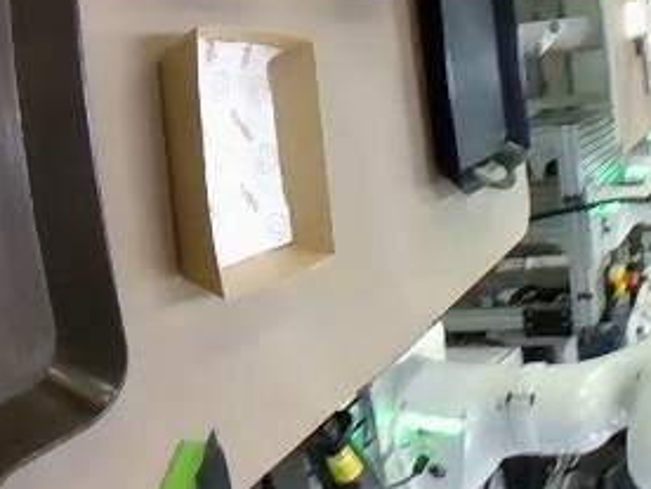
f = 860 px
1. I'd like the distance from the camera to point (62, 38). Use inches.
~13.8 in.
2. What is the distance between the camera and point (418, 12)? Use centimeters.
~78.2 cm.
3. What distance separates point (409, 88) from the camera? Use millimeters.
~760 mm.
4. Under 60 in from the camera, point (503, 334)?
No.
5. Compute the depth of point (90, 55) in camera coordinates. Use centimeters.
~40.2 cm.
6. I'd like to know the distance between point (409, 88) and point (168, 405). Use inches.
~16.5 in.
